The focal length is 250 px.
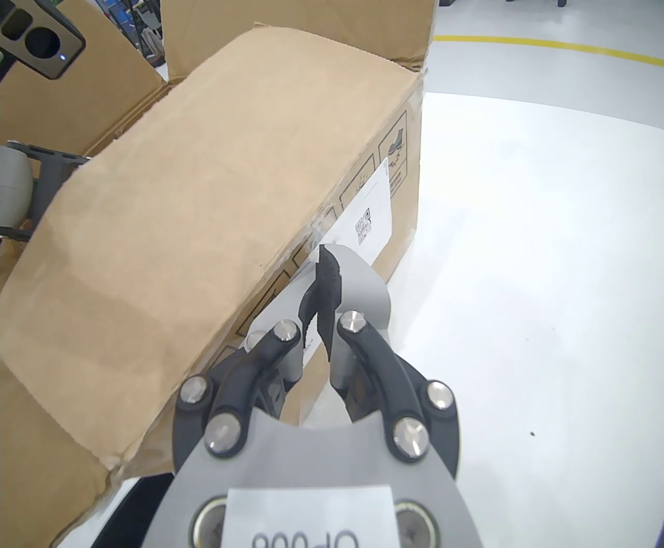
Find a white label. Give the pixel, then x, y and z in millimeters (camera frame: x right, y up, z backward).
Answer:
(371,213), at (30, 31, -153)

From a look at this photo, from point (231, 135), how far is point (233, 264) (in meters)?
0.07

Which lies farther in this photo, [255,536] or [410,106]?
[410,106]

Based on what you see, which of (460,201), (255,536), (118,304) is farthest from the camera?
(460,201)

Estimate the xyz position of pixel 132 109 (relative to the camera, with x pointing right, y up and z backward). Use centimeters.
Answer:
(-20.9, 17.0, -26.3)

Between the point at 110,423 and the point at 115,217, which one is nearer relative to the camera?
the point at 110,423

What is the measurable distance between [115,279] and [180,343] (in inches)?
1.78

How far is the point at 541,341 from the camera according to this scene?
0.19 meters

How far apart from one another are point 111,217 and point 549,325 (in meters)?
0.31

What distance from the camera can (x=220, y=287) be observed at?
0.10m

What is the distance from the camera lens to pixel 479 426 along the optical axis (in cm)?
17.7

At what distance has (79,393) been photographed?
97 mm

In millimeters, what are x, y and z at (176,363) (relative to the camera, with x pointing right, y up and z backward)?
(-58, -39, -97)

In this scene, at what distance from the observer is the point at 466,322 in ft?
0.70

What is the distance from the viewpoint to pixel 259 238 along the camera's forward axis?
0.359 ft

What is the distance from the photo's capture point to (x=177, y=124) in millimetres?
131

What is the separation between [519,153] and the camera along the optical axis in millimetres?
278

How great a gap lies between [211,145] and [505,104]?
1.309 ft
